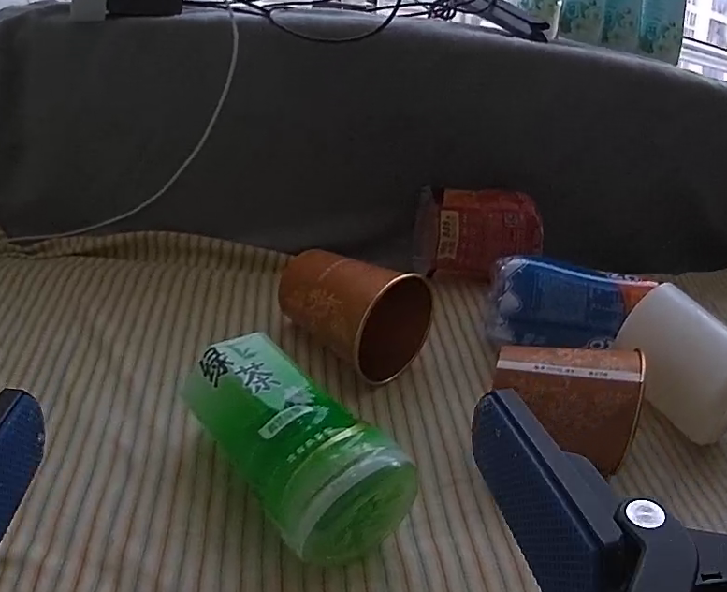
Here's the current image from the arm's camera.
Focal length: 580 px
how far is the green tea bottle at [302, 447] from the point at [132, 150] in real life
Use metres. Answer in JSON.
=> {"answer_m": 0.318}
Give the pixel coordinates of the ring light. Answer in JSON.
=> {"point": null}
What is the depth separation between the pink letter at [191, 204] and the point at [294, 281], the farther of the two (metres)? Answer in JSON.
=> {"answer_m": null}
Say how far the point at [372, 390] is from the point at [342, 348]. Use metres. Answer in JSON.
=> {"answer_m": 0.037}
